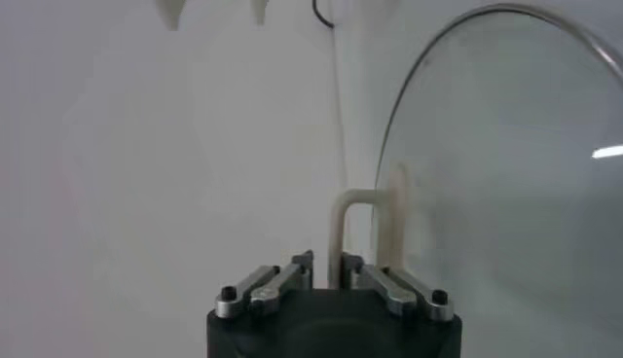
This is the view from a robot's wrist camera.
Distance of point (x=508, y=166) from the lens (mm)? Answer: 173 millimetres, roughly.
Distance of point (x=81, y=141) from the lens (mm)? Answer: 497 millimetres, roughly.
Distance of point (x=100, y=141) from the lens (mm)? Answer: 500 millimetres, roughly.
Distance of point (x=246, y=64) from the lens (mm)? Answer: 540 millimetres, roughly.
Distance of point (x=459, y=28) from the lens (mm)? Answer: 204 millimetres, roughly.
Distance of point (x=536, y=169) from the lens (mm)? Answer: 155 millimetres, roughly.
